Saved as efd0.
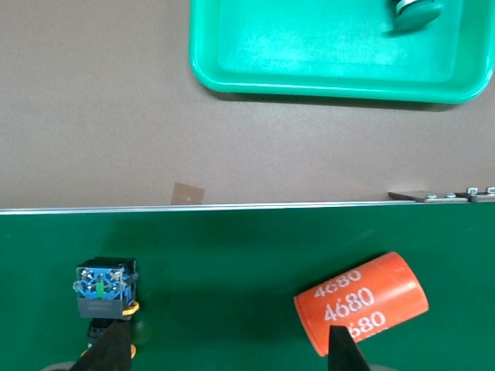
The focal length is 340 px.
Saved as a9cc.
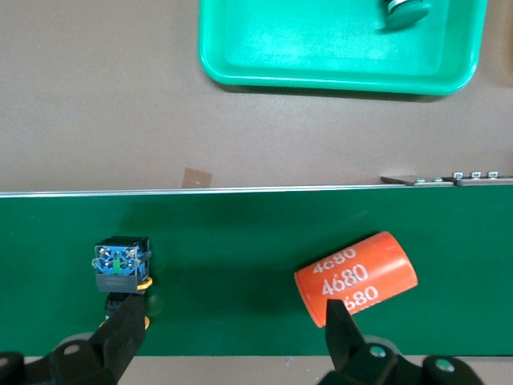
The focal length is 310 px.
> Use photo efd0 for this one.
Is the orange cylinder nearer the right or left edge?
right
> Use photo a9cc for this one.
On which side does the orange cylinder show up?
right
